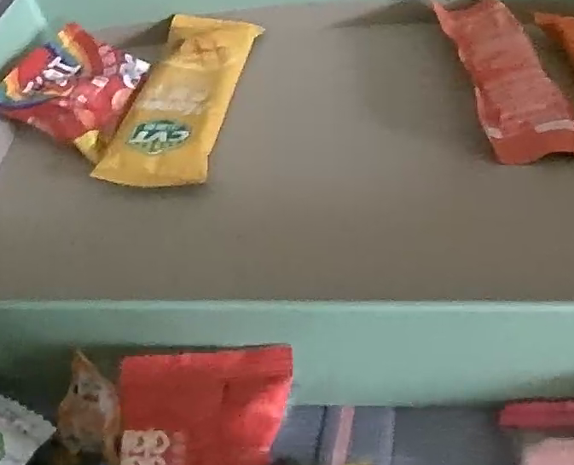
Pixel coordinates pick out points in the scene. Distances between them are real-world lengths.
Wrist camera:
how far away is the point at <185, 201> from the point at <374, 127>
About 9.3 cm
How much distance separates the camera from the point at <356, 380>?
About 18.8 cm
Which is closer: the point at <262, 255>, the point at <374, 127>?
The point at <262, 255>
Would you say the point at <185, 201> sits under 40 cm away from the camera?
Yes
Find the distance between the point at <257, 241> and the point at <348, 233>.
About 3.6 cm
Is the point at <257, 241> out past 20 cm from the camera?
Yes
